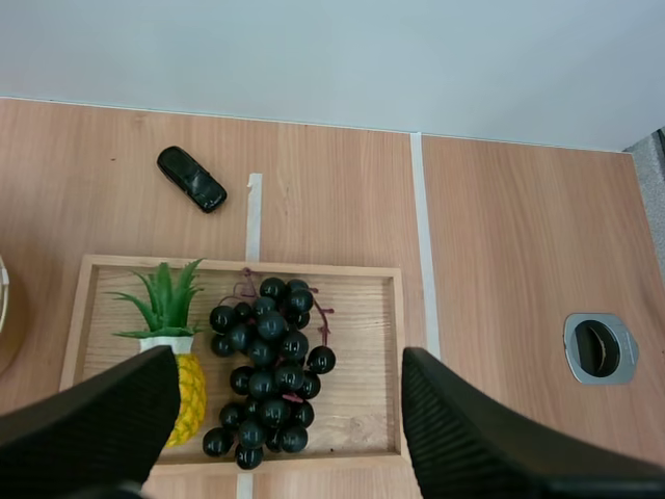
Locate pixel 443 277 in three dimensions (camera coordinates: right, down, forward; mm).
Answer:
(104, 23, 388)

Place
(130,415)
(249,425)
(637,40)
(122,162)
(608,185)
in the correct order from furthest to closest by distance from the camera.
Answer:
(608,185), (122,162), (637,40), (249,425), (130,415)

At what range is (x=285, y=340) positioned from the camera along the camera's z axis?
284 millimetres

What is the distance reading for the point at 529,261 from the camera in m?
0.408

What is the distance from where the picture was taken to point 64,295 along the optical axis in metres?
0.326

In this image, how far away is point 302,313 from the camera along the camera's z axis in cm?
31.1

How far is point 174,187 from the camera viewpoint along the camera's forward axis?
14.41 inches

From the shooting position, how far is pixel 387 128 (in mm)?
421

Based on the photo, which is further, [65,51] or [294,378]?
[65,51]

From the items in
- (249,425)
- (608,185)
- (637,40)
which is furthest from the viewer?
(608,185)

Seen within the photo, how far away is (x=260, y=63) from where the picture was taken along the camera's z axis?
325 mm

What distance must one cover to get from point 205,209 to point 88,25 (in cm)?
15.5

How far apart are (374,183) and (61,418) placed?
1.174 feet

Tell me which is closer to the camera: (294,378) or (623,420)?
(294,378)

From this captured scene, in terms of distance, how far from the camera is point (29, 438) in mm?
62

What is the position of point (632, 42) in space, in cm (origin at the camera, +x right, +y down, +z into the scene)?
(22.9, -16.3, 30.7)

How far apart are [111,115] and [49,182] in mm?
82

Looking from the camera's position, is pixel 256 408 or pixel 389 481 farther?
pixel 389 481

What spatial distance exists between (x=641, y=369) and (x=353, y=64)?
403 millimetres

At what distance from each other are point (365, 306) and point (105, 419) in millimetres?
286

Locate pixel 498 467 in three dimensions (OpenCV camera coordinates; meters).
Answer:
(0.025, 0.032, 0.060)

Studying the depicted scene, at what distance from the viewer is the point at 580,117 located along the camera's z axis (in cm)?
40.5

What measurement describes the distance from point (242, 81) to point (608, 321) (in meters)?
0.422
